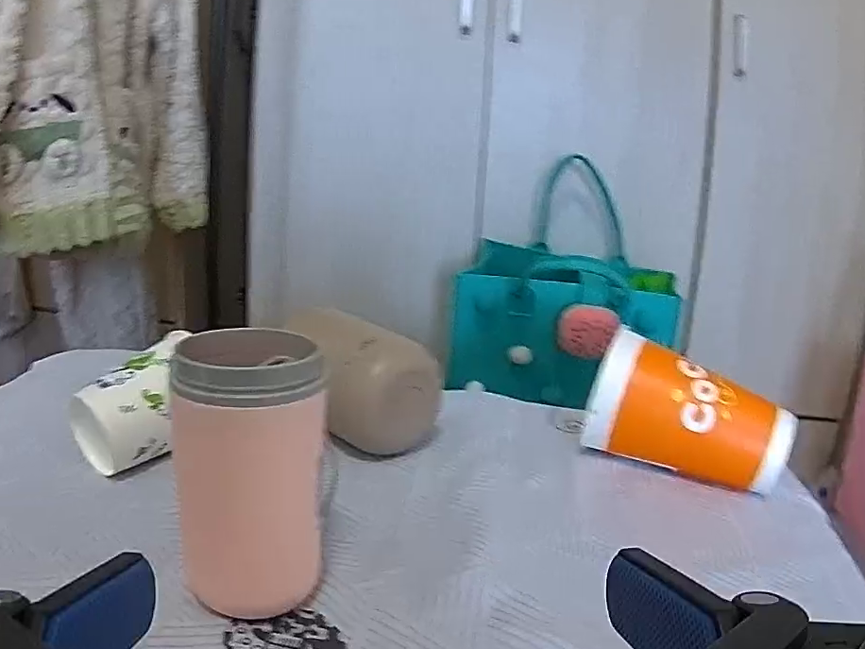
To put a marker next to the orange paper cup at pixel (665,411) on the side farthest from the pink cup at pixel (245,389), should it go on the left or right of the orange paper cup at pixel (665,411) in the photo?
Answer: right
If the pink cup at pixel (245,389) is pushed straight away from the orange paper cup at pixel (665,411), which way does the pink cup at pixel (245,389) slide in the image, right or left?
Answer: left
